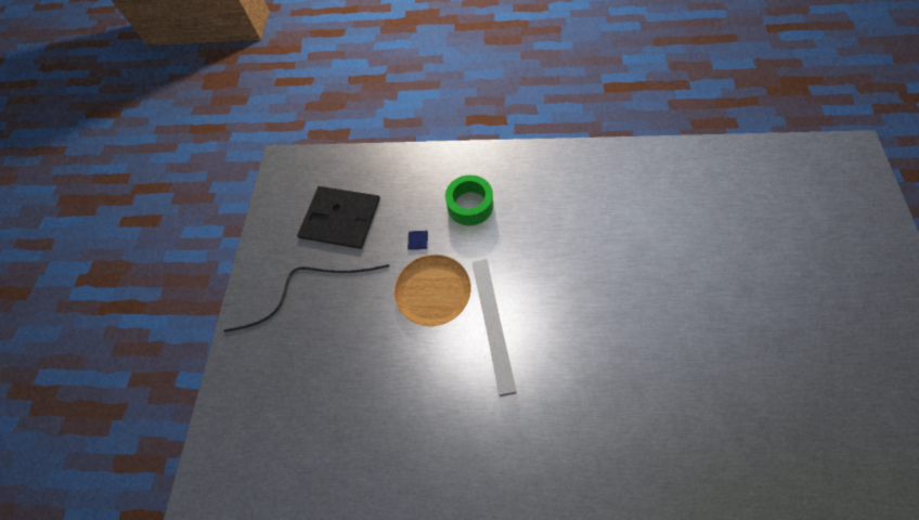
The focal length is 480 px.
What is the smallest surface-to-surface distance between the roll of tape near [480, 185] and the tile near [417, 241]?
approx. 2.6 in

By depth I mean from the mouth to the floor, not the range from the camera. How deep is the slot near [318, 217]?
approx. 0.3 in

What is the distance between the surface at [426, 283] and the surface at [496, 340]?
approx. 8.2 in

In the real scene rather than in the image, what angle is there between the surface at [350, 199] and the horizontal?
approx. 0°

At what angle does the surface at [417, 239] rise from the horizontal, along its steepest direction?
approx. 0°

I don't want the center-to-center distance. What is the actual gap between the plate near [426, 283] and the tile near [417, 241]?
approx. 1.0 in

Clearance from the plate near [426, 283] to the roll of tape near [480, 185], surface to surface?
approx. 3.7 in

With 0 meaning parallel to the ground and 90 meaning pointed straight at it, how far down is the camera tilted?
approx. 63°

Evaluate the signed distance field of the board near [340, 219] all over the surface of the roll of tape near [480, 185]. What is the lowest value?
approx. 6.6 in

